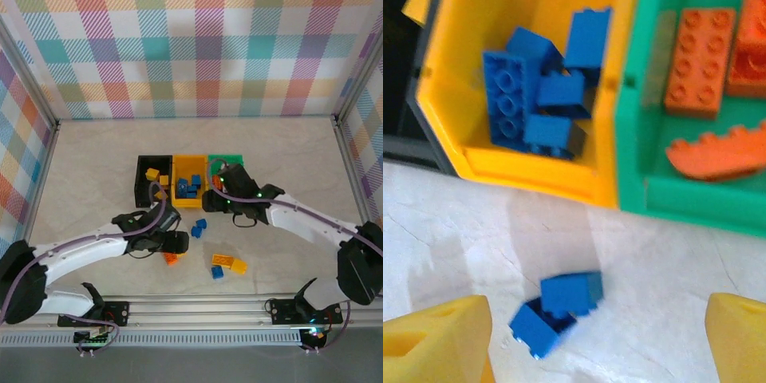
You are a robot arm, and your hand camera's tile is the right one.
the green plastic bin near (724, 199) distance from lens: 5.9 inches.
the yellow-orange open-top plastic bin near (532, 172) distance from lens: 7.7 inches.
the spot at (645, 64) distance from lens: 5.4 inches.
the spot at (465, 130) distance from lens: 8.2 inches.
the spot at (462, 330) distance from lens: 3.0 inches.
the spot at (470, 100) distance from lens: 8.2 inches.
